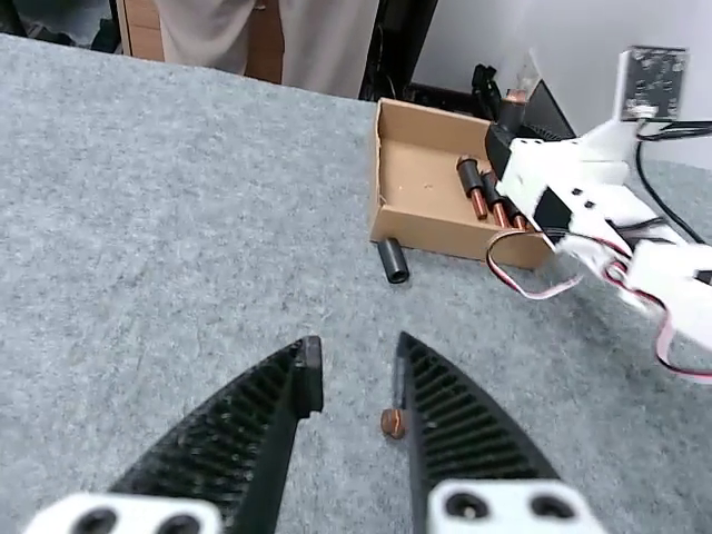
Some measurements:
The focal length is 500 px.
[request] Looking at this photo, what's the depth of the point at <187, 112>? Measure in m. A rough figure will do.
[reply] around 0.47 meters
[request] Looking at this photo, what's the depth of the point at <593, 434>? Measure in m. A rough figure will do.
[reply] around 0.33 meters
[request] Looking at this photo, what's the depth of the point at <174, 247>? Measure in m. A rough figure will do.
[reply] around 0.38 meters
